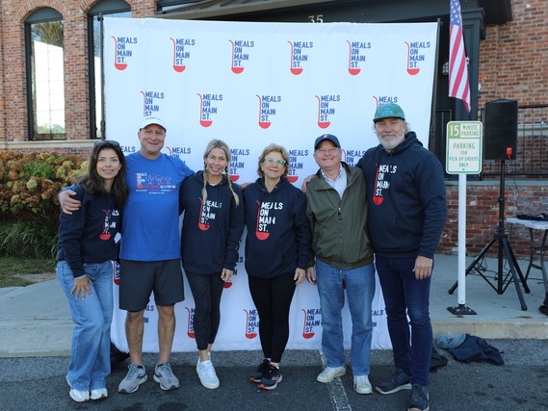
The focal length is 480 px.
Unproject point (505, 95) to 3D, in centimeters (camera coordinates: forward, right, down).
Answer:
(993, 481, -228)

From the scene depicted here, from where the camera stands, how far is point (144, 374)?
390 cm

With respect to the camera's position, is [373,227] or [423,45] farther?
[423,45]

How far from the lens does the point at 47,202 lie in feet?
28.0

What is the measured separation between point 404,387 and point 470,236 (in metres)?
4.90

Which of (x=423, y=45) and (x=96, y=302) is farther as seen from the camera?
(x=423, y=45)

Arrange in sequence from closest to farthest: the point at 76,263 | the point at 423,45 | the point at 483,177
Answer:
the point at 76,263, the point at 423,45, the point at 483,177

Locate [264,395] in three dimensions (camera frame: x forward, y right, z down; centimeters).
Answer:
(369, -7, 146)

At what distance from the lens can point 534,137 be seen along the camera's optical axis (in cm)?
946

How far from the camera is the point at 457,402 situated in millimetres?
3509

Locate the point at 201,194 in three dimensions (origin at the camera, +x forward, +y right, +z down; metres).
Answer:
(3.72, -0.56, -0.08)

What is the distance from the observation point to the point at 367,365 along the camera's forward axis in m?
3.73

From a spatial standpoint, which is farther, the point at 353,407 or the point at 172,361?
the point at 172,361

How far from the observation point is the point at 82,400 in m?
3.59

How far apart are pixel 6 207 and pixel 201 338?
669 cm

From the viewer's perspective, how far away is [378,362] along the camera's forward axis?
14.0 feet

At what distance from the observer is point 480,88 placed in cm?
991

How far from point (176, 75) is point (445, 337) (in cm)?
353

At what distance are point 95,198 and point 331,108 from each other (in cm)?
221

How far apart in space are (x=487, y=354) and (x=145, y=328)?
10.2 ft

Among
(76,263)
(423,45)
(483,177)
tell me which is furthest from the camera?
(483,177)

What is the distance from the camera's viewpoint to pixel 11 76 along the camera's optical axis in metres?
13.8

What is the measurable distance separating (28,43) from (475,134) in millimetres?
13122
